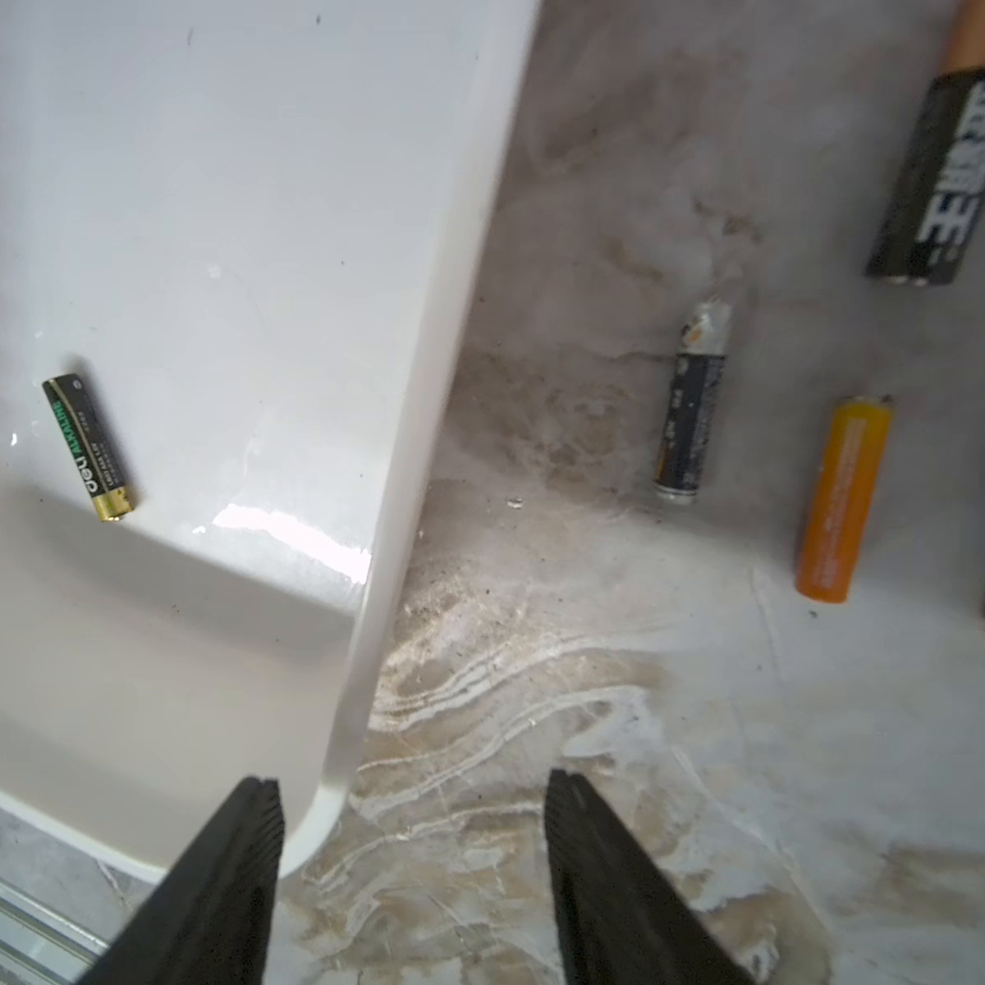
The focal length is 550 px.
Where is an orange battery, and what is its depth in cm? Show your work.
Position in the image: (862, 422)
Edges: (818, 600), (867, 397)
Span in the image = √((867 - 818)² + (600 - 397)²) = 209 px
Actual span ≈ 4.2 cm
Distance = focal length × actual span / span in the image = 550 × 4.2 / 209 = 11.1 cm
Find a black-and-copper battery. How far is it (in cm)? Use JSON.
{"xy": [932, 227], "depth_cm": 10.2}
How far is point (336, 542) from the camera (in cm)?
16.4
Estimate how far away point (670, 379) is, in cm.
13.0
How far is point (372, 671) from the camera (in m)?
0.093
